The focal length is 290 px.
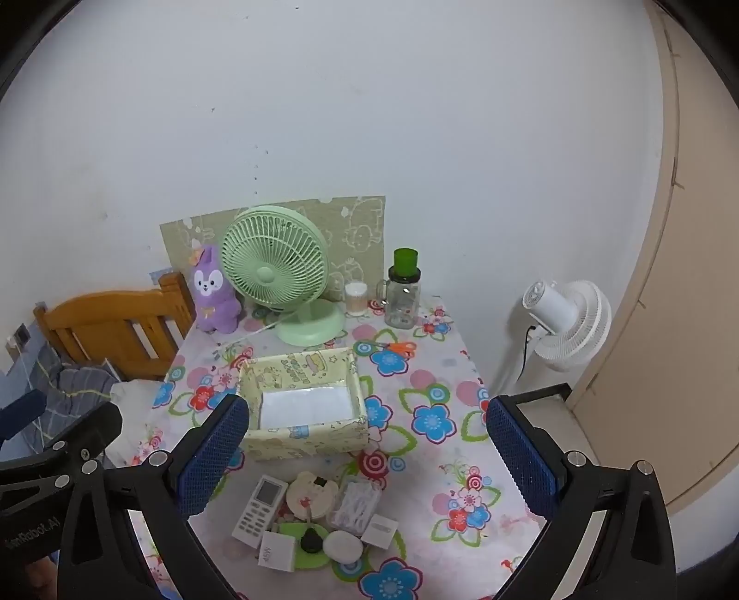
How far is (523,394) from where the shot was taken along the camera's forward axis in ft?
4.096

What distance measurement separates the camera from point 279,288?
1.635ft

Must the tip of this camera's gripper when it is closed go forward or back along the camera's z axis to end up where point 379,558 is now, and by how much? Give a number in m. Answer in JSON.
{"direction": "forward", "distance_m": 0.156}

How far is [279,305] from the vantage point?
0.551 meters

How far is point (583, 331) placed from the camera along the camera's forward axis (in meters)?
0.609

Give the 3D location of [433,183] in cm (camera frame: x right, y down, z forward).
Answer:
(16.0, -31.8, 61.9)

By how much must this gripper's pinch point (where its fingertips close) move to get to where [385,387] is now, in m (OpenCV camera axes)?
(0.035, 0.102, 0.413)

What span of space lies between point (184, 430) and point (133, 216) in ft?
1.909

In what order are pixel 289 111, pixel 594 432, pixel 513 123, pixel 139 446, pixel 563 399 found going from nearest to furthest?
pixel 139 446, pixel 289 111, pixel 513 123, pixel 594 432, pixel 563 399

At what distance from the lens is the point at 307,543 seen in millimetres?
295

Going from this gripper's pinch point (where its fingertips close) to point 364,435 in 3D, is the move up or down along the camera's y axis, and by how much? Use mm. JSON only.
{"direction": "down", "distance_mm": 144}

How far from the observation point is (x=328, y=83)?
45.2cm

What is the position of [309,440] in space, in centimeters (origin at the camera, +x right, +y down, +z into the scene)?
(-8.3, 17.8, 37.6)

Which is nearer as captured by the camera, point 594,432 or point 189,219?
point 189,219

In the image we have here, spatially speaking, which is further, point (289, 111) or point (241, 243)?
point (289, 111)

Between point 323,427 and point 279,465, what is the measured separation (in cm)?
13.1

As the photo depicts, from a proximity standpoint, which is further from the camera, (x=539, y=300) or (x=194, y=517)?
(x=539, y=300)

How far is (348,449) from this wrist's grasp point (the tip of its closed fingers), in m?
0.335

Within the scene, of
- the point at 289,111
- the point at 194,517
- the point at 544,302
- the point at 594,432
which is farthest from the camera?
the point at 594,432

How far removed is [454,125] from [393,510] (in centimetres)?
76.9

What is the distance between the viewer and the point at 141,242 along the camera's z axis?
59.4 cm

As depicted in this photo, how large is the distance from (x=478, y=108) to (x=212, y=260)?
0.748 metres

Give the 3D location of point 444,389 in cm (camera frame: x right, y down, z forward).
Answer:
(15.1, 14.3, 53.1)

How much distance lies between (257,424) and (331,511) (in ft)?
0.658

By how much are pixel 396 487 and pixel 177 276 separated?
0.729 metres

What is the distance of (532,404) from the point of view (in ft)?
4.200

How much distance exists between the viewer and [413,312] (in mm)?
649
